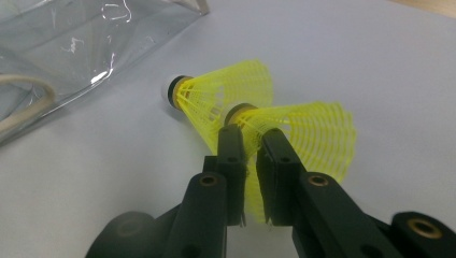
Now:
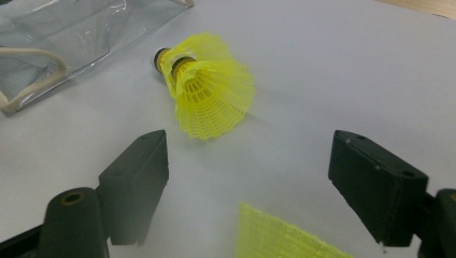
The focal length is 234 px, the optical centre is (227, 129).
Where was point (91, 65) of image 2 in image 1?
[88, 90]
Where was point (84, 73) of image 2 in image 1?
[78, 99]
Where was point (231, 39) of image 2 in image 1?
[259, 57]
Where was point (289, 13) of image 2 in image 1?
[327, 24]
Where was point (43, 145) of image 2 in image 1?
[24, 203]
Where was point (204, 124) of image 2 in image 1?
hidden
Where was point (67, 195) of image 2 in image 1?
on the gripper
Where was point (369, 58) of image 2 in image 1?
[438, 87]
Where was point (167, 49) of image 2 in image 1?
[187, 78]
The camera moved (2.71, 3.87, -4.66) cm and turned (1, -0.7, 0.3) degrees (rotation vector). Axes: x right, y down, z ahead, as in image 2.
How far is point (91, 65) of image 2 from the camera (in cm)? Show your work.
Same point in image 1: (88, 90)
Lens distortion: small
With the camera's turn undone = (88, 90) rotated by (-1, 0.7, -0.3) degrees = (92, 95)
Disparity in y = 95 − 65 = 30 px
Pixels from centre = 95 − 129 = -34 px
Depth = (focal length × move down − pixels from centre × move ahead) ÷ disparity = (234 × 3.87 − (-34) × (-4.66)) ÷ 30 = (905.58 − 158.44) ÷ 30 = 747.14 ÷ 30 = 24.9 cm
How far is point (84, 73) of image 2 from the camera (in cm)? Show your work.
Same point in image 1: (78, 99)
Lens distortion: small
With the camera's turn undone = (78, 99) rotated by (-1, 0.7, -0.3) degrees = (82, 104)
Disparity in y = 104 − 73 = 31 px
Pixels from centre = 104 − 129 = -25 px
Depth = (focal length × move down − pixels from centre × move ahead) ÷ disparity = (234 × 3.87 − (-25) × (-4.66)) ÷ 31 = (905.58 − 116.5) ÷ 31 = 789.08 ÷ 31 = 25.5 cm
